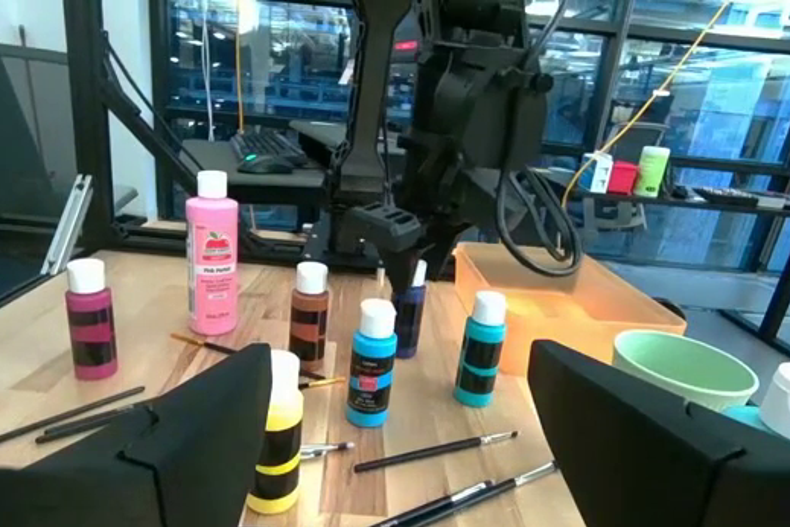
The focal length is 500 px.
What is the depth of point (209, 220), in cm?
46.8
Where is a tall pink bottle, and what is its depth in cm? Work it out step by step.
Pixel: (209, 207)
Endpoints: (212, 171), (212, 334)
Apparent size = 334 - 171 = 163 px
Real size ≈ 16.3 cm
Distance = focal length × real size / apparent size = 500 × 16.3 / 163 = 50.0 cm
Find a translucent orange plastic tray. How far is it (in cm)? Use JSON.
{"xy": [594, 299], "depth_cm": 63.5}
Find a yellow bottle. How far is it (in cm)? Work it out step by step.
Pixel: (273, 494)
Endpoints: (269, 512), (296, 354)
Apparent size = √((296 - 269)² + (512 - 354)²) = 160 px
Real size ≈ 9.8 cm
Distance = focal length × real size / apparent size = 500 × 9.8 / 160 = 30.6 cm
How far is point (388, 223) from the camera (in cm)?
38.1
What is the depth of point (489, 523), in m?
0.311
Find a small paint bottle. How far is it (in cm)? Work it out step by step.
Pixel: (375, 340)
Endpoints: (364, 425), (380, 299)
Apparent size = √((380 - 364)² + (425 - 299)²) = 127 px
Real size ≈ 10.1 cm
Distance = focal length × real size / apparent size = 500 × 10.1 / 127 = 39.8 cm
